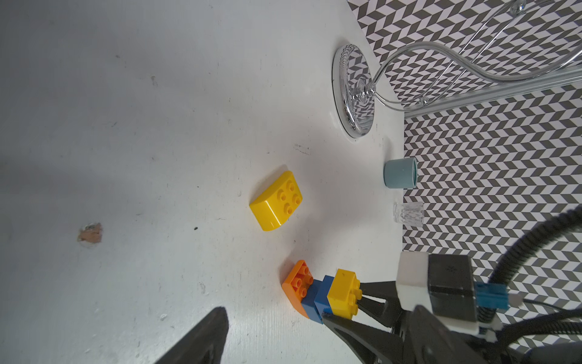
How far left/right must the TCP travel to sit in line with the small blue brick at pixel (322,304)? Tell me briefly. Estimate: 1.7 centimeters right.
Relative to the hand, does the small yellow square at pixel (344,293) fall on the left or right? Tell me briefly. Right, judging by the image.
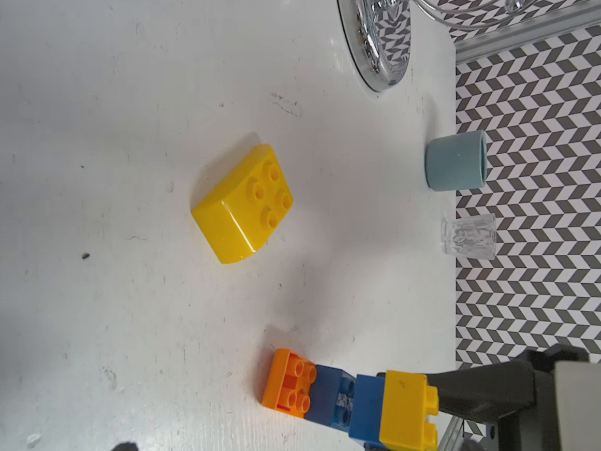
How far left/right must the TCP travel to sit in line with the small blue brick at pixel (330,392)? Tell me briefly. Estimate: 3.4 centimeters right.
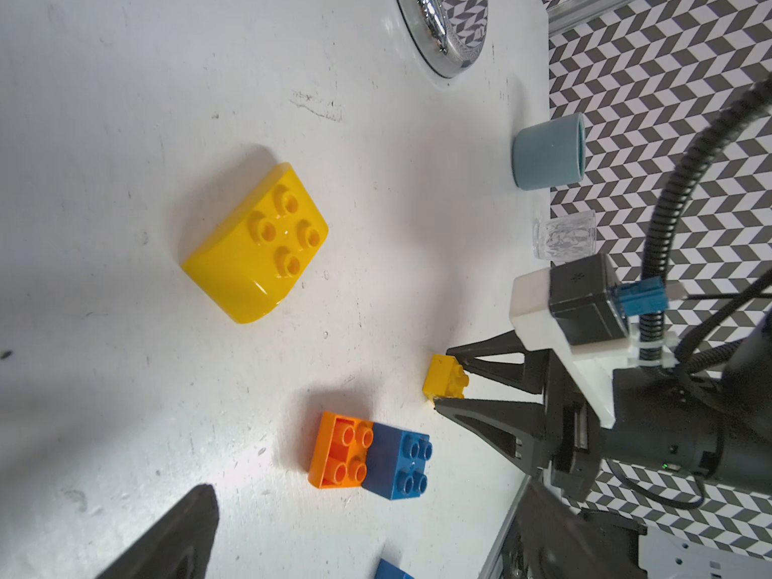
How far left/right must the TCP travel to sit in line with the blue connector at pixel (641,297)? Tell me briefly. Estimate: 13.4 centimeters right.
